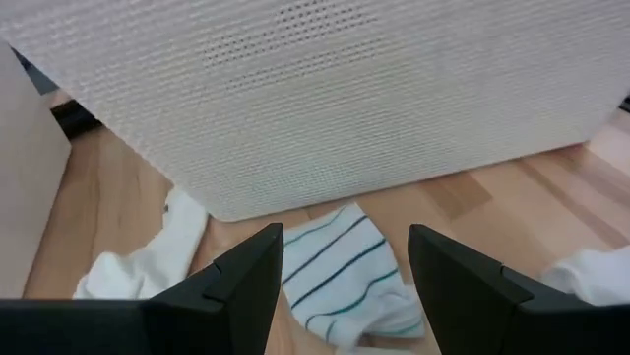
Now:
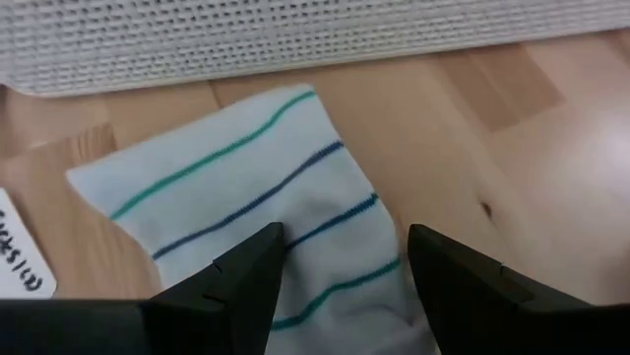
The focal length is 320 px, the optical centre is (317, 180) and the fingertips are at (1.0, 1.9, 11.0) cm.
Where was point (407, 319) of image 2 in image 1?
[405, 297]
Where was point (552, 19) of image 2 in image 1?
[482, 152]
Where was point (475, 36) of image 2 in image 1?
[439, 168]
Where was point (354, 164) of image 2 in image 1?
[373, 225]
